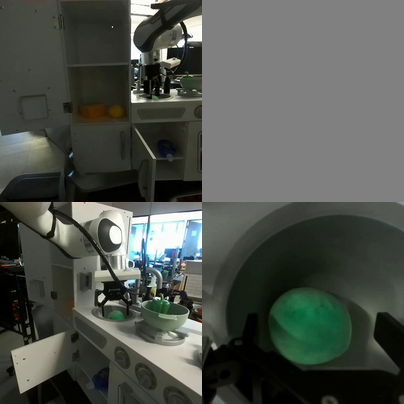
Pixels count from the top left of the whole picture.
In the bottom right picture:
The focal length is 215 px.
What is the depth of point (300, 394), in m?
0.076
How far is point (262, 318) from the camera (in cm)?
16.0
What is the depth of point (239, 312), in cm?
15.6
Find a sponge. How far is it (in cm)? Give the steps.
Location: (310, 326)
Opposite edges: (269, 328), (351, 324)
Size in pixels = sqrt((351 - 269)^2 + (328 - 324)^2) = 82 px
Real size: about 5.6 cm
Depth = focal length * real size / size in pixels = 215 * 5.6 / 82 = 14.7 cm
